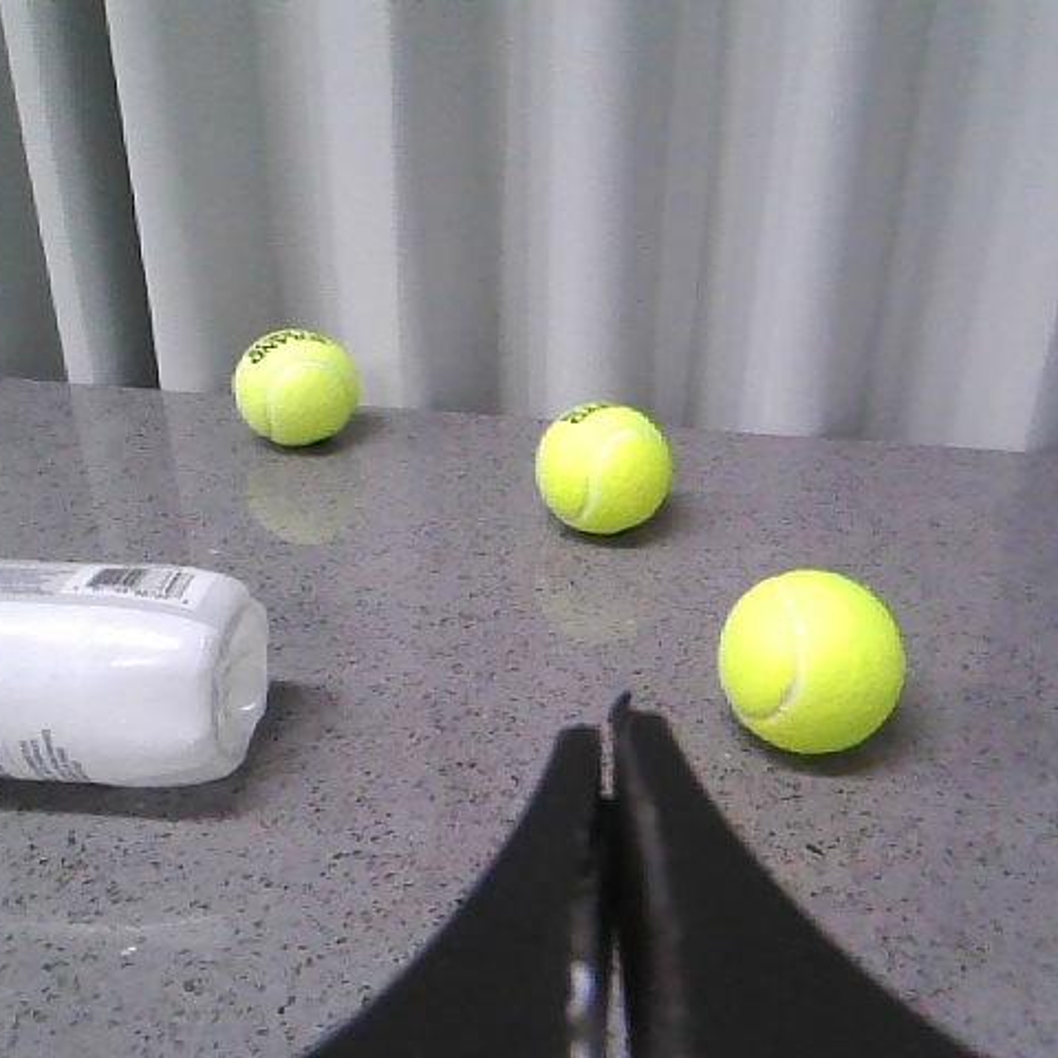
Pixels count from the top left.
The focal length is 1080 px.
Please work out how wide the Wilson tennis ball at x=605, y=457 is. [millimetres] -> 67 mm.
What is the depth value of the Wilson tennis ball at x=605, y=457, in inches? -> 20.6 in.
